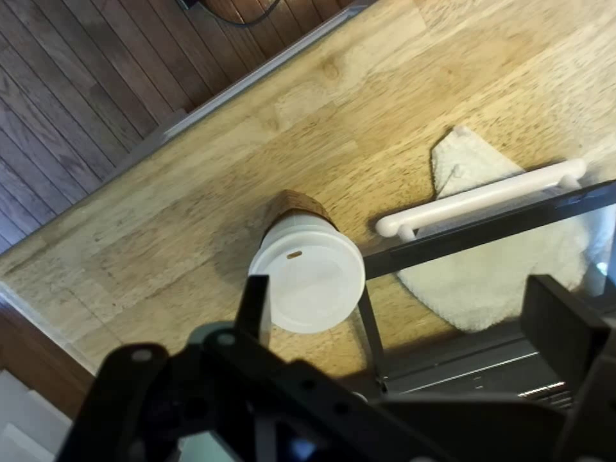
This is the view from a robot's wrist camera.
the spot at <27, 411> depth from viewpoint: 1.5 meters
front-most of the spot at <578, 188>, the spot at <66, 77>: The spot at <578, 188>
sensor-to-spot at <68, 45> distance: 1.2 meters
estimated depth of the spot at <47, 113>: 1.3 meters
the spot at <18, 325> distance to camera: 1.5 meters
